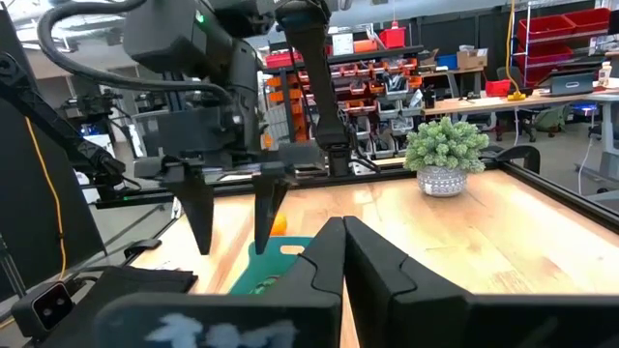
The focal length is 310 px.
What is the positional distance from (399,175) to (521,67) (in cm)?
357.1

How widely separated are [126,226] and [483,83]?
152.26 inches

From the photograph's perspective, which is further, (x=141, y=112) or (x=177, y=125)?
(x=141, y=112)

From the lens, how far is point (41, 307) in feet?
1.172

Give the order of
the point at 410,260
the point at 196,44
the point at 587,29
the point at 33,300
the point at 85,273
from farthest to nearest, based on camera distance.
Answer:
the point at 587,29, the point at 85,273, the point at 33,300, the point at 196,44, the point at 410,260

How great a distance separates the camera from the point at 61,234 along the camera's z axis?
6.618 feet

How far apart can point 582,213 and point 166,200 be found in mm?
838

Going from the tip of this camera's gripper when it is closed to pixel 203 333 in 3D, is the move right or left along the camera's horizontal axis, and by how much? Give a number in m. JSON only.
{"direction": "left", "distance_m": 0.023}

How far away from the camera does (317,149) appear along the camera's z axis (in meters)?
0.268

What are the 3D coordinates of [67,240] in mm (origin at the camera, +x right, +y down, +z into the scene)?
(-1649, 441, 2100)

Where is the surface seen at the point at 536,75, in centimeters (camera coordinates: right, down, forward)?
(244.0, -107.4, 336.5)

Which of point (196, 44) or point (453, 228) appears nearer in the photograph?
point (196, 44)

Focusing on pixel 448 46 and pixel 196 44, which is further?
pixel 448 46

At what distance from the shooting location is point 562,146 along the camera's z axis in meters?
3.138

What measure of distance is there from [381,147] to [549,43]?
254.8 centimetres

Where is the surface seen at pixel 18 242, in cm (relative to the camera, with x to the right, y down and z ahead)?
(-171.8, 39.5, 182.8)

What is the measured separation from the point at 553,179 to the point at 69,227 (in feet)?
11.786

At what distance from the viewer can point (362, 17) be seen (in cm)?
376.0

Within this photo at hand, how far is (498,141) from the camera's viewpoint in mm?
3391

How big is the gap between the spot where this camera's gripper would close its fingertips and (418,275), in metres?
0.047

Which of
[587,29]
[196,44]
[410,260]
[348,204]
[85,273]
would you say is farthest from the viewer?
[587,29]

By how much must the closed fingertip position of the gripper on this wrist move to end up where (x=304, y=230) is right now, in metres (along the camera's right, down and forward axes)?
(-0.022, 0.078, 0.437)

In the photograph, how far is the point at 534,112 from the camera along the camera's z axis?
335.7cm

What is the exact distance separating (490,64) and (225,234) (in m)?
3.825

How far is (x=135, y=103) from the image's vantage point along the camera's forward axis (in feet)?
11.731

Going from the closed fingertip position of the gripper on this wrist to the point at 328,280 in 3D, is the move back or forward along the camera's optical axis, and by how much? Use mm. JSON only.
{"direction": "back", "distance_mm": 47}

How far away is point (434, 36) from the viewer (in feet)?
11.384
